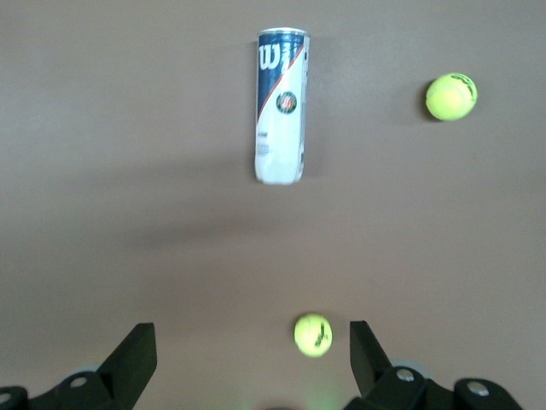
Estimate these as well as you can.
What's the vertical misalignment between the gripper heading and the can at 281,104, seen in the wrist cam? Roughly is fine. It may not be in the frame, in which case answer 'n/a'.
Up: 165 mm.
